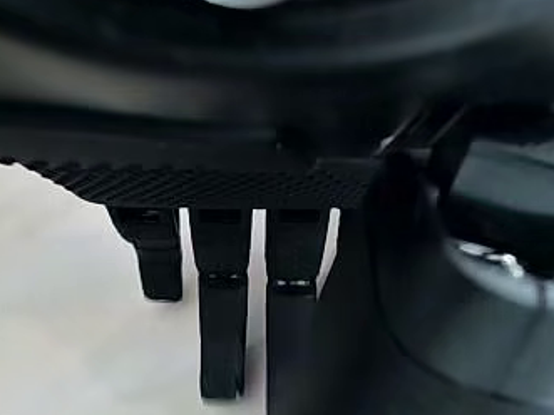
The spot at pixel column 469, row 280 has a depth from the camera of 5.1 cm.
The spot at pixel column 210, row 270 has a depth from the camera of 16.0 cm.
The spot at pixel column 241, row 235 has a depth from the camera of 14.7 cm.
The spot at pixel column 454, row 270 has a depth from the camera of 5.2 cm.
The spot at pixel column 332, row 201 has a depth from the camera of 9.1 cm.
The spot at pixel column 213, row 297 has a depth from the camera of 16.3 cm.
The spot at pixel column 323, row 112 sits 5.5 cm from the camera.
